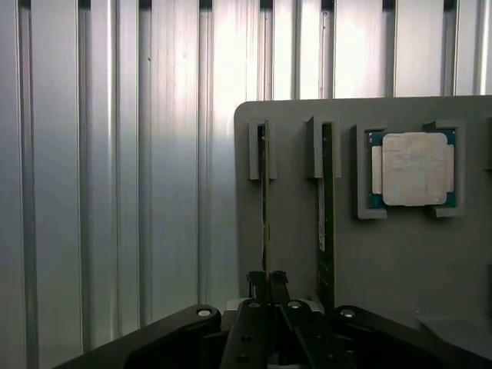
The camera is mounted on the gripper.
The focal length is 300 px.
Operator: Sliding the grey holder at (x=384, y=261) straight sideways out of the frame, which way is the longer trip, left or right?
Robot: left
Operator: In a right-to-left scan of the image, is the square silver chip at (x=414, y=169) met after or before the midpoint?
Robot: before
